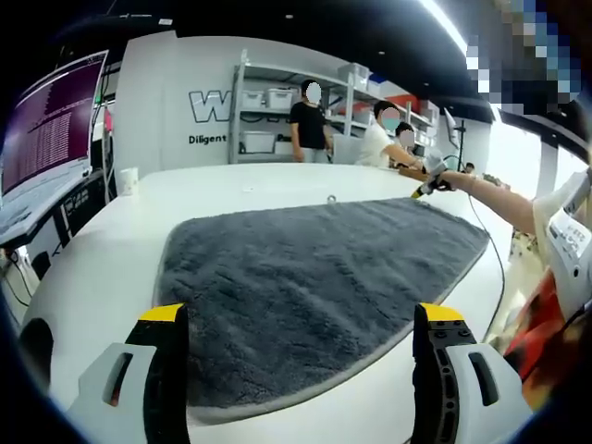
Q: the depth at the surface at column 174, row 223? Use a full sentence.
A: The image puts the surface at column 174, row 223 at a depth of 1.0 feet.
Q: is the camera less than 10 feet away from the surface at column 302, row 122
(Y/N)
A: Y.
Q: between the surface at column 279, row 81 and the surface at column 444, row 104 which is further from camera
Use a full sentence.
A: Of the surface at column 279, row 81 and the surface at column 444, row 104, the one farther from the camera is the surface at column 444, row 104.
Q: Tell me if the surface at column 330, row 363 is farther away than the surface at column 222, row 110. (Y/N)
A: N.
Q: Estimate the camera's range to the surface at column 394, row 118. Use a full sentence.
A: The depth of the surface at column 394, row 118 is 4.9 feet.
